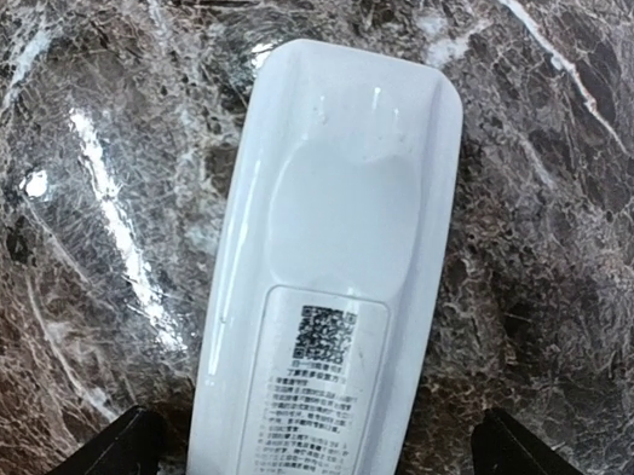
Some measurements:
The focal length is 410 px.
Let me know the depth of point (615,357). In centimeters, please. About 10.6 centimetres
Quick one: depth of point (161,422), in centimeters? About 9.8 centimetres
Would you say point (352,374) or point (163,172) is farther from the camera? Point (163,172)
Tell me by how much point (109,5) is farther from the camera than point (359,450). In centimeters, please. About 2.0 centimetres
How far back from the lens is point (460,382), in centimeters? About 10.3 centimetres
Determine the distance from point (161,422) to point (460,382). In centimeters, please. About 8.1 centimetres
Point (163,172) to point (615,357), how far, in centimeters? About 14.6 centimetres
Determine the distance from point (359,450) to point (109,5). In centimeters, please. About 13.5 centimetres
